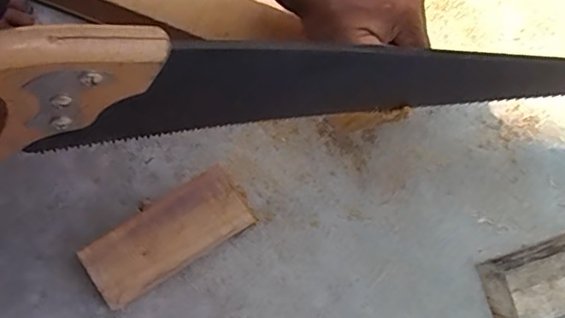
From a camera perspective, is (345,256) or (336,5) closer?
(336,5)

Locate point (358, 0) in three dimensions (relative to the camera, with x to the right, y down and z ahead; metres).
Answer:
(0.051, -0.108, 0.377)

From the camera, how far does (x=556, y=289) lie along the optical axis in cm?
43.4

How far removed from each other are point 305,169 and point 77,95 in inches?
10.09

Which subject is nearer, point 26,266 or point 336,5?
point 336,5

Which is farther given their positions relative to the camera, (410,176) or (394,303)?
(410,176)

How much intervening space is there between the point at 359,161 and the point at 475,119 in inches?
4.76

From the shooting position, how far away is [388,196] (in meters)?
0.486

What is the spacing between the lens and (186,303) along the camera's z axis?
434 millimetres

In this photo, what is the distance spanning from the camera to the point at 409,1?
379 mm

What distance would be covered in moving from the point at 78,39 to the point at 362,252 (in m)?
0.308

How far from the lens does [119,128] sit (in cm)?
34.1

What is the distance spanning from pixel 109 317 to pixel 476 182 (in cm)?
34.8

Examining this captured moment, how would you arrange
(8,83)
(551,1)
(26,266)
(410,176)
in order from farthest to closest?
(551,1) > (410,176) > (26,266) > (8,83)

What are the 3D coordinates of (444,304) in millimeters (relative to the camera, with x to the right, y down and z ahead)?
(137, 125, 453)

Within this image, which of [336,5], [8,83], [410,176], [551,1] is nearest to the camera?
[8,83]

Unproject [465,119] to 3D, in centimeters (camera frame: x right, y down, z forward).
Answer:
(17.3, -3.6, 52.3)

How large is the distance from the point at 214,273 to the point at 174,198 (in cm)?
7.5

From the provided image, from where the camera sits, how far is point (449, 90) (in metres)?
0.395

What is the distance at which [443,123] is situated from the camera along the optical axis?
520mm

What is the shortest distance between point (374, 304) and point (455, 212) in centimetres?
11.4

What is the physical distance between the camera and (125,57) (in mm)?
253

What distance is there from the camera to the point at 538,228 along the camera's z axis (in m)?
0.488
